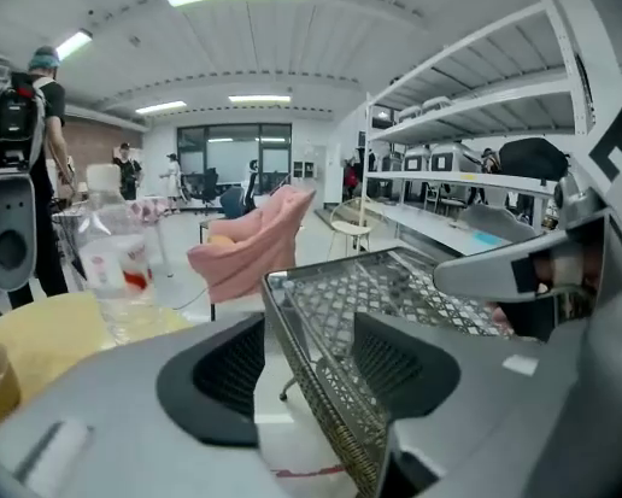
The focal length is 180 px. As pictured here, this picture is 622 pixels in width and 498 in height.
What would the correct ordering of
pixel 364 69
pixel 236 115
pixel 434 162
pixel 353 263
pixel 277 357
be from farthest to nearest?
pixel 236 115
pixel 364 69
pixel 434 162
pixel 277 357
pixel 353 263

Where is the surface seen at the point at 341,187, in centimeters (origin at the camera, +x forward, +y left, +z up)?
(471.9, -84.8, 166.9)

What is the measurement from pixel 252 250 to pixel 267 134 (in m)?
4.297

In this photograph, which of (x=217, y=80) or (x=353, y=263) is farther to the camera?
(x=217, y=80)

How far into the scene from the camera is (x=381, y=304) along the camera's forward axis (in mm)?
430

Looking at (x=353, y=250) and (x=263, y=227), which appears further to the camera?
(x=353, y=250)

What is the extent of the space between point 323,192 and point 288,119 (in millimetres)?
2129

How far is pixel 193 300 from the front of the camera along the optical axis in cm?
130.8

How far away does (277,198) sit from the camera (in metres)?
1.277

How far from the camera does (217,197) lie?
4459 mm

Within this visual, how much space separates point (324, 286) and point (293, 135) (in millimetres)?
4659

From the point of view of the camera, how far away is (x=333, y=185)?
4.662 m

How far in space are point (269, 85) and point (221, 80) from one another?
2.961 feet

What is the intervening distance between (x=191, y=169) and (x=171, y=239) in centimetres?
253.3

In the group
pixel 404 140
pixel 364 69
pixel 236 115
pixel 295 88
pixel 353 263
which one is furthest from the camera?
pixel 236 115

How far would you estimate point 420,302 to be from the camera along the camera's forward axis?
1.416ft

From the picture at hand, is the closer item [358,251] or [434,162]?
[434,162]

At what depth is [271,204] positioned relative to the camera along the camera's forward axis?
4.237ft

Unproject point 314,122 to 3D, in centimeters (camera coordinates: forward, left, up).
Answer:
(398.9, -9.4, 324.2)

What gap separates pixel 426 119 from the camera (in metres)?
0.962

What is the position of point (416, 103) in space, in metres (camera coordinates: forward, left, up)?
(1.411, -1.150, 1.517)

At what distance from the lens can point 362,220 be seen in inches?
86.15

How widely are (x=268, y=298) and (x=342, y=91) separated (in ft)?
13.384
